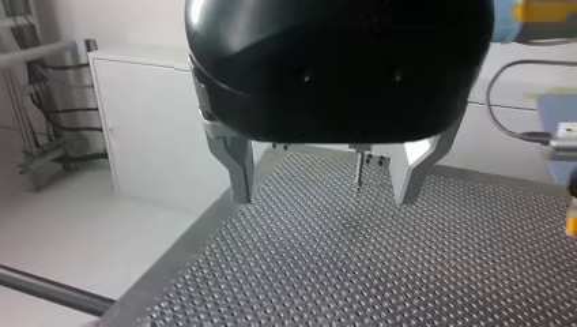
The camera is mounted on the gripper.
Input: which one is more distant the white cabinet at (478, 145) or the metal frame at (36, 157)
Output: The metal frame.
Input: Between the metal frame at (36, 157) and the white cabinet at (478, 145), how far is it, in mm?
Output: ~2228 mm.
